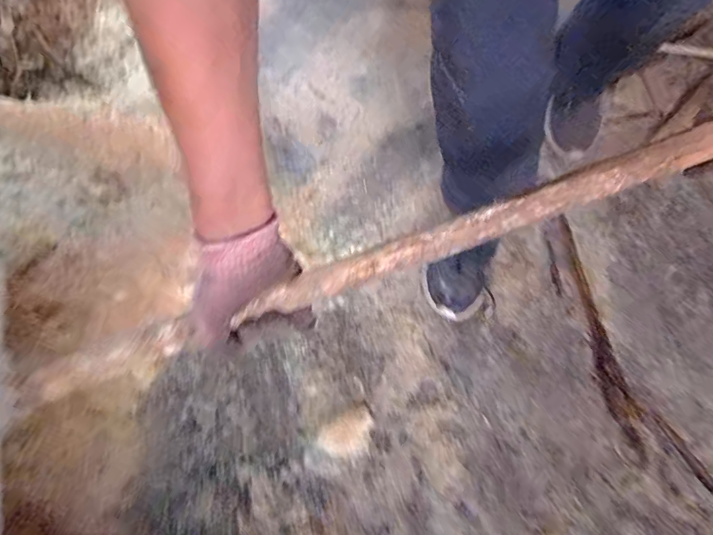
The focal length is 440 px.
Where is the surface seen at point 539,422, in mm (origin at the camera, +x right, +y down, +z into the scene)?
(257, 216, 609)

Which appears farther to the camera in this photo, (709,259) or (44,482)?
(709,259)

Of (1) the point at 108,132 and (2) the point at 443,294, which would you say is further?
(1) the point at 108,132

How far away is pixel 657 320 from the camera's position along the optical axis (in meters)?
0.698

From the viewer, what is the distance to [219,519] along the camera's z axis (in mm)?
565

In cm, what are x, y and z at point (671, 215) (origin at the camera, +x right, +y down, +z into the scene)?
(56.7, -9.3, 77.6)

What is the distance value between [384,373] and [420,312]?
11.6 cm

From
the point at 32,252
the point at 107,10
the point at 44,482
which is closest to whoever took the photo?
the point at 44,482

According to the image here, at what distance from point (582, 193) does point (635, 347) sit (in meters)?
0.375

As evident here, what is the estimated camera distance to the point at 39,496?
56.6cm

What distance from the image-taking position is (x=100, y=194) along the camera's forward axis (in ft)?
2.552

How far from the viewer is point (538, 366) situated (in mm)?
648

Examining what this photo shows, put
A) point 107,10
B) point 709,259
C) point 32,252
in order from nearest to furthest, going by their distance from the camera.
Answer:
point 32,252 → point 709,259 → point 107,10

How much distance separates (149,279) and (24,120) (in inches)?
16.32

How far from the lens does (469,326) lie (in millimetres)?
694

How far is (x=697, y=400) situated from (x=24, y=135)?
119.6 cm

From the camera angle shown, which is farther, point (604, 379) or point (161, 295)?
point (161, 295)

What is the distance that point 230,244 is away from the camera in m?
0.361

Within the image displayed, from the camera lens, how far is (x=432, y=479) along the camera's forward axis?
578 mm

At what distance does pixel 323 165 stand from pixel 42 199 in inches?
19.01

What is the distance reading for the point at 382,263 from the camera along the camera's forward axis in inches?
16.25

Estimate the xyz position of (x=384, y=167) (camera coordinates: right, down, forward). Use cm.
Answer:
(5.8, -20.1, 88.1)

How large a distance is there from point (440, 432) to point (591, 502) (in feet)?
0.664
